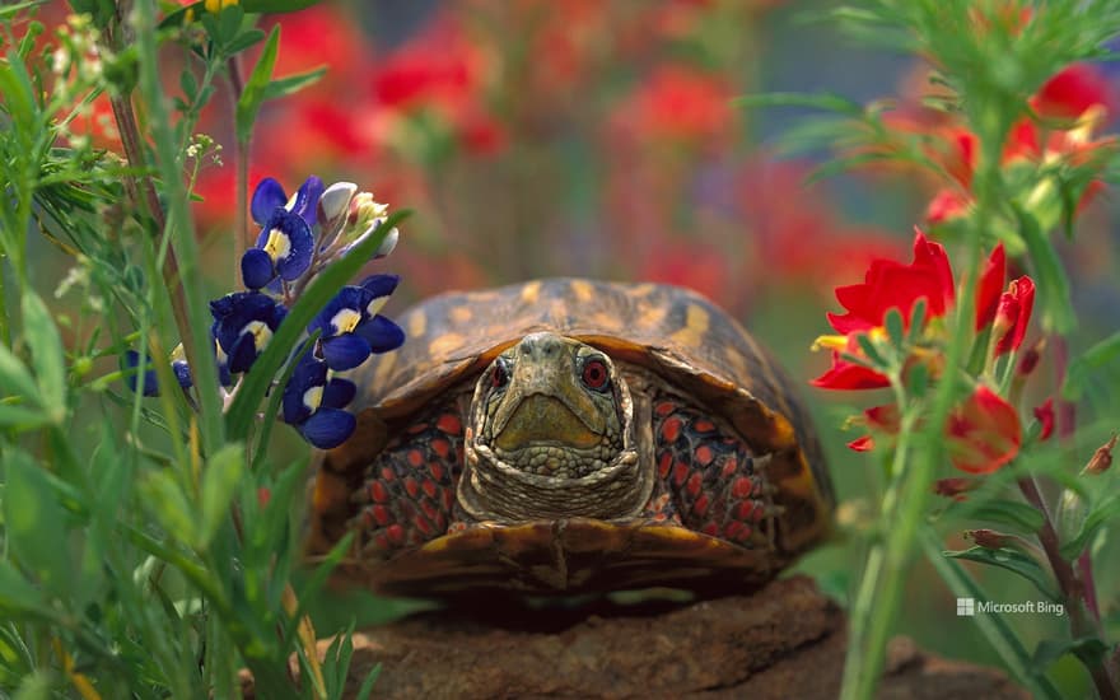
How much distance separates the camera from the turtle at pixel (570, 451)?
1: 0.304m
2: 0.491m
3: 0.117m
4: 0.189m
Answer: 1
Quick one: depth of the green leaf at pixel (297, 330)?
1: 0.246m
2: 0.682m
3: 0.409m
4: 1.135m
Answer: 1
Work out how long the green leaf at pixel (297, 330) is.
1: 0.164m
2: 0.317m
3: 0.085m
4: 0.044m
Answer: 4
